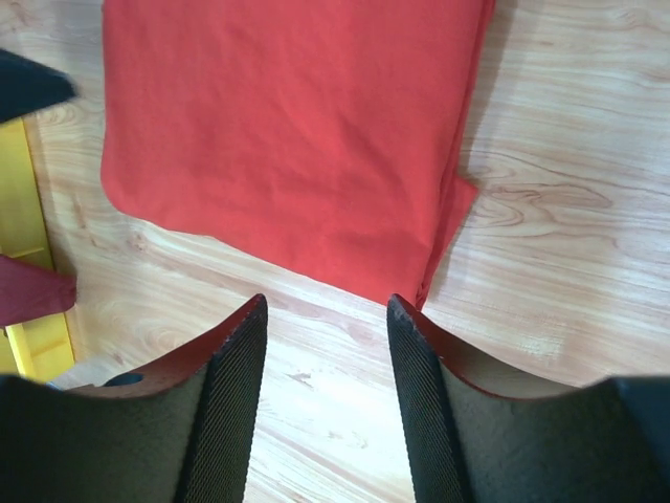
Of pixel (318, 359) and pixel (28, 180), the camera is farther from pixel (28, 180).
Comparing pixel (58, 130) and pixel (338, 215), the more distant object is pixel (58, 130).
The distance of pixel (527, 217) from pixel (318, 359) is about 0.178 m.
The estimated depth of pixel (527, 217) from the camera is 0.203 m.
Between pixel (183, 268) and pixel (657, 314), the more distant from the lens is pixel (183, 268).
The segment joining pixel (657, 314) and pixel (58, 130) has a length of 0.478 m.
